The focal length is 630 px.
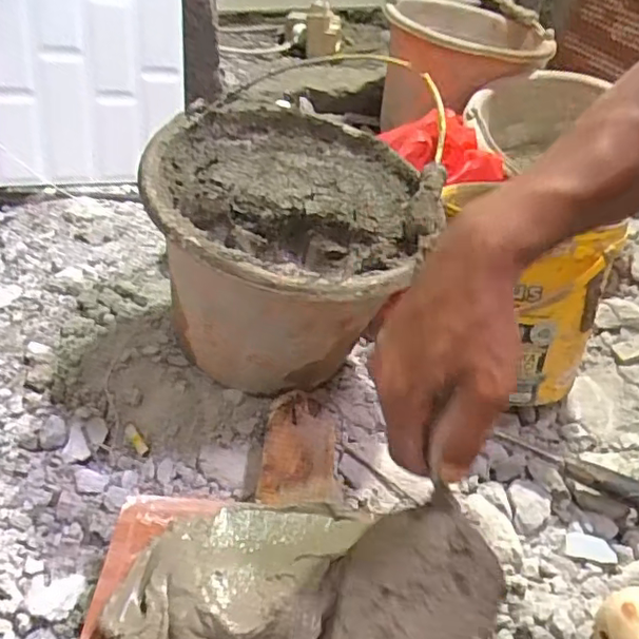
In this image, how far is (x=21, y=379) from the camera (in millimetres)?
624

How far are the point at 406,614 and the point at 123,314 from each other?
447 millimetres

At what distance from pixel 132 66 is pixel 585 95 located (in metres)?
0.671

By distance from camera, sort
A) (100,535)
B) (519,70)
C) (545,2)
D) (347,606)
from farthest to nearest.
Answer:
(545,2) → (519,70) → (100,535) → (347,606)

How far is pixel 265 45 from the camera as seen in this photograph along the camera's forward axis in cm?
126.5

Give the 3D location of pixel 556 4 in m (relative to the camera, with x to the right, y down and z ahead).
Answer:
(0.461, -0.612, 1.224)

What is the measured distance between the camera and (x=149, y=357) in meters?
0.646

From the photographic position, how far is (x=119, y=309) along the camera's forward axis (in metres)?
0.682

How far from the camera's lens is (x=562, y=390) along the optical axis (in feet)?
2.099

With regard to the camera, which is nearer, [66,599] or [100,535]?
[66,599]

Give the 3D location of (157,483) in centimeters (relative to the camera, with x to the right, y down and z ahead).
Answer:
(-14.1, 14.3, 54.8)

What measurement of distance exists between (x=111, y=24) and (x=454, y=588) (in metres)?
0.881

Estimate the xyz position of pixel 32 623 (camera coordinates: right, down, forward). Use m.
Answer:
(-0.204, 0.216, 0.447)

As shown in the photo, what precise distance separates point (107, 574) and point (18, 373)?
286 millimetres

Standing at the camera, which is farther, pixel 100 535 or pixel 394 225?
pixel 394 225

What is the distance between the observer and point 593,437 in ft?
2.171

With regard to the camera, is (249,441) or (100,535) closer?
(100,535)

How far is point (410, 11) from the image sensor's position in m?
1.135

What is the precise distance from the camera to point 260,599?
1.290 ft

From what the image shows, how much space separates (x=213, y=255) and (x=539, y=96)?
0.652 m

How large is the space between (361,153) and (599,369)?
1.233 feet

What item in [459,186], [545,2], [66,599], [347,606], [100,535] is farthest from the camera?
[545,2]

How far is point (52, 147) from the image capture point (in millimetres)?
849
